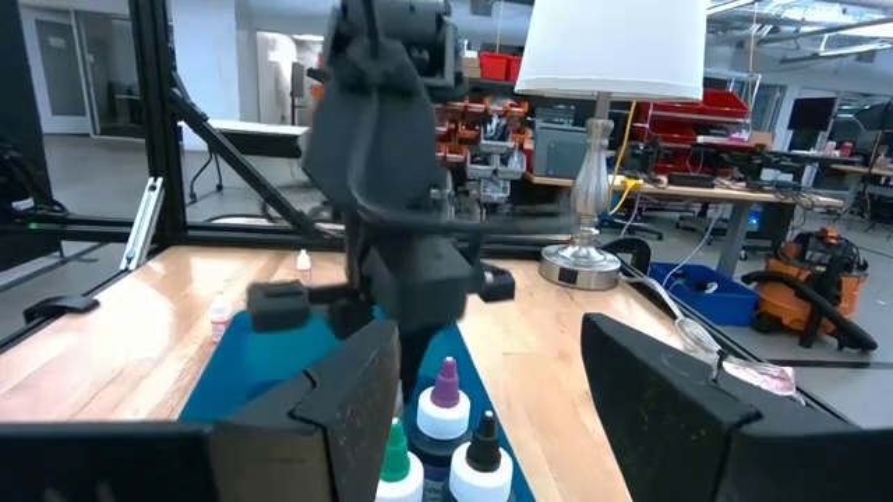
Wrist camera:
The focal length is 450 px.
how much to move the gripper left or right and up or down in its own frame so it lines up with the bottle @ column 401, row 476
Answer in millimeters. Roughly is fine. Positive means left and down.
(+30, +97)
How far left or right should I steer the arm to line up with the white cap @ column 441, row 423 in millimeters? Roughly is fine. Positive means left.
+13
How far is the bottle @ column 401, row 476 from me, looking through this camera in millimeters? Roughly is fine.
187
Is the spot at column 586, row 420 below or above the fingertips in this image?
below
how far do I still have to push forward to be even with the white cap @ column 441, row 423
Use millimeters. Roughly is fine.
87
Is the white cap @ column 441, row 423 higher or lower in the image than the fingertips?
lower
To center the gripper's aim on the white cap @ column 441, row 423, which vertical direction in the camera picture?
down
